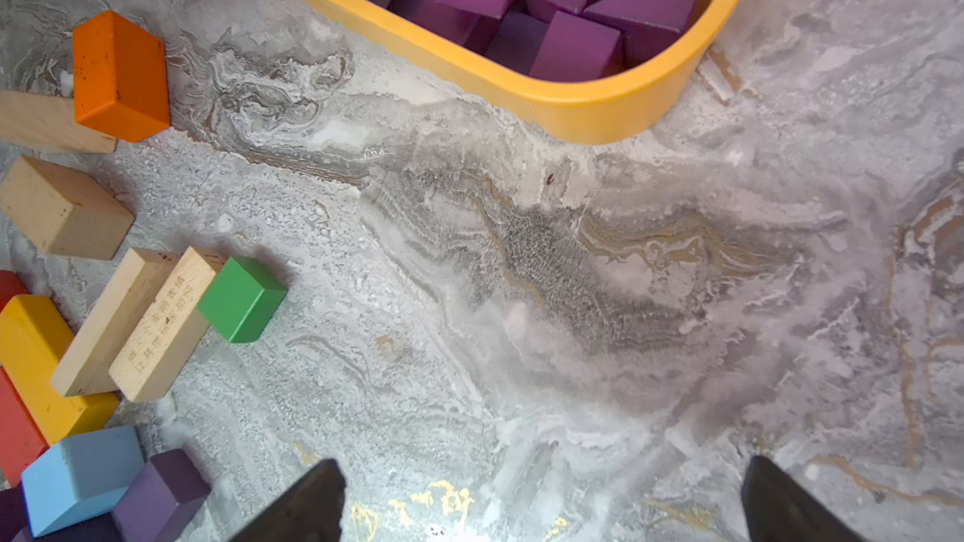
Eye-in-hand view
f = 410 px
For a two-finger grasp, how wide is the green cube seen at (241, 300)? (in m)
0.033
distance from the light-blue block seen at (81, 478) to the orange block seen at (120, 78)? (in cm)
19.4
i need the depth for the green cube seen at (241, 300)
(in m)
0.199
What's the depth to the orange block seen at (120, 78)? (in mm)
227
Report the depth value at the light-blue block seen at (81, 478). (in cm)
19.0
